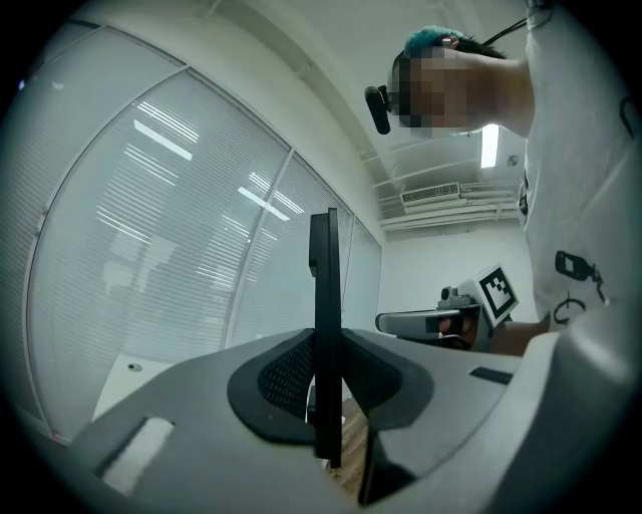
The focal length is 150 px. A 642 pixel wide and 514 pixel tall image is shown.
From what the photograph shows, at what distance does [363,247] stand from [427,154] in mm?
1713

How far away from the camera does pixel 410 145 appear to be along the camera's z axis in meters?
1.660

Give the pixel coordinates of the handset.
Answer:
(324, 282)

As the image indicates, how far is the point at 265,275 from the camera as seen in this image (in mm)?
916

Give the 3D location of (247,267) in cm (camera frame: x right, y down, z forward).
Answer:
(-42.1, 6.5, 79.3)

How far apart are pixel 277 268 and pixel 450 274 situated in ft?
8.054

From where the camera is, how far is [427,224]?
2.133 meters

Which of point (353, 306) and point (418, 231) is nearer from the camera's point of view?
point (353, 306)

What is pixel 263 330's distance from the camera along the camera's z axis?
0.867 meters

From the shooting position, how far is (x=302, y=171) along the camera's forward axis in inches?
48.37

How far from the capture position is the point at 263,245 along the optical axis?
92.1 centimetres

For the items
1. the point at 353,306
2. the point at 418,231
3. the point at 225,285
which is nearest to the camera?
the point at 225,285

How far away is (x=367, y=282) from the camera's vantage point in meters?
2.001

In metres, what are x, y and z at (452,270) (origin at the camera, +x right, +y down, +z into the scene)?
(2.013, 0.227, 1.916)

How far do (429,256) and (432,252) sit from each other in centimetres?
9.5

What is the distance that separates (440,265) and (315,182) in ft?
7.306

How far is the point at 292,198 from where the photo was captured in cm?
112.7
